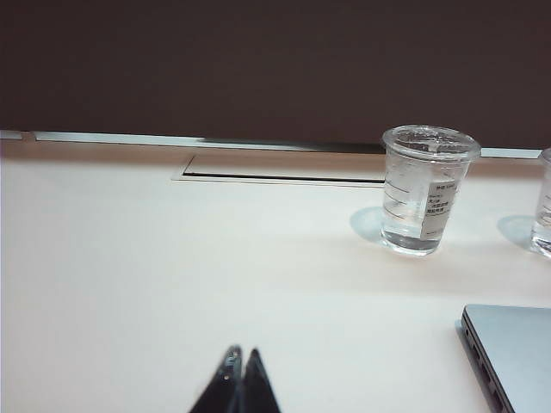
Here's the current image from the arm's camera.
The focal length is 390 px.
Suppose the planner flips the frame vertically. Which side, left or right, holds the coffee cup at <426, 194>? Right
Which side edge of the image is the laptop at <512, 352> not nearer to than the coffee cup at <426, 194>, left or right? Left
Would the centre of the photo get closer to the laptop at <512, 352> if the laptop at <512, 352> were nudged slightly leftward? Yes
